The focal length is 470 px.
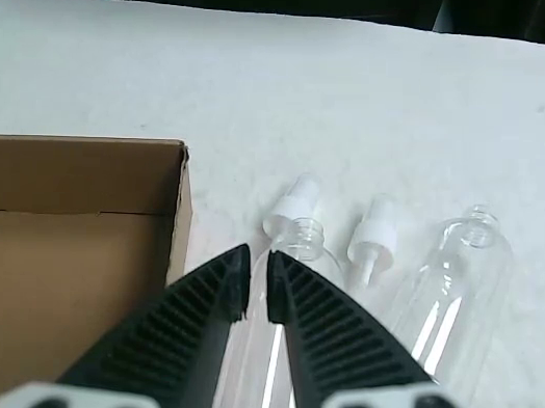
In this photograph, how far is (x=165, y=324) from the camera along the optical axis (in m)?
0.10

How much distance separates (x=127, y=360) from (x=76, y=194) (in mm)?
200

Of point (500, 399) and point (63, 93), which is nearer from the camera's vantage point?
point (500, 399)

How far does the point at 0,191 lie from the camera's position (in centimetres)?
26.8

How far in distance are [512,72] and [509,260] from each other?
0.23 metres

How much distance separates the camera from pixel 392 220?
0.28 meters

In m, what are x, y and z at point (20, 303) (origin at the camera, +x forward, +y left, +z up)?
(0.247, 0.130, -0.052)

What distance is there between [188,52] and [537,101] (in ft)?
1.01

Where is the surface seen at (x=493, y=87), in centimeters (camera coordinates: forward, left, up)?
(40.8, -19.3, 10.2)

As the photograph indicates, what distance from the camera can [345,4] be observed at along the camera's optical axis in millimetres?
657

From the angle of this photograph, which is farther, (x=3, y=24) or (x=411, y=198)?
(x=3, y=24)

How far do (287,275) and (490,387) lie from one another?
0.16 m

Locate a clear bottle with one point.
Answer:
(301, 238)

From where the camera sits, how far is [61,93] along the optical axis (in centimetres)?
37.9

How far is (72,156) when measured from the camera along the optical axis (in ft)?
0.80

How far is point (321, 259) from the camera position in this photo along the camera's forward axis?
0.27 m

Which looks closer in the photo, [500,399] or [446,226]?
[500,399]

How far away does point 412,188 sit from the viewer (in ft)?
1.04
